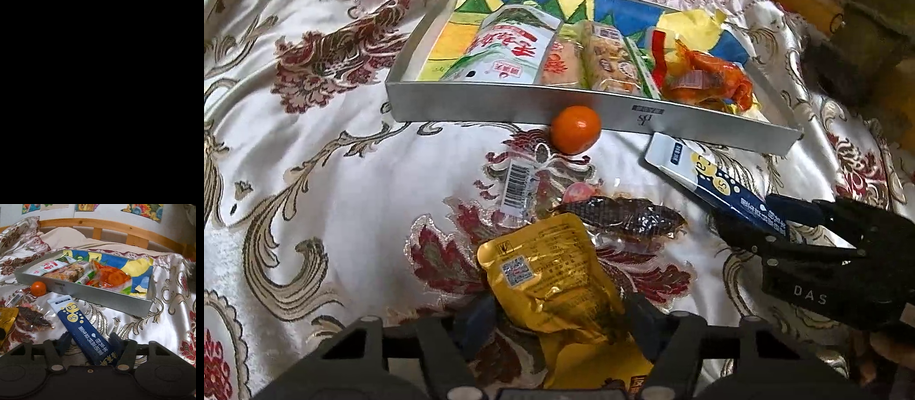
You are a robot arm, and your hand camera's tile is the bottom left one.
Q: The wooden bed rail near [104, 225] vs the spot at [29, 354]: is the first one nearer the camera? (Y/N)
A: N
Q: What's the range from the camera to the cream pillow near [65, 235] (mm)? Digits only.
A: 514
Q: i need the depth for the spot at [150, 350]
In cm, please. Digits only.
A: 7.3
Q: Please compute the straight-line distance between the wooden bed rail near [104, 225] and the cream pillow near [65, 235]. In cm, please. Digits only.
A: 21.9
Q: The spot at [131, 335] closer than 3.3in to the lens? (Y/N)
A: N
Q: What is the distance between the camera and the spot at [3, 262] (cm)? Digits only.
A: 27.4
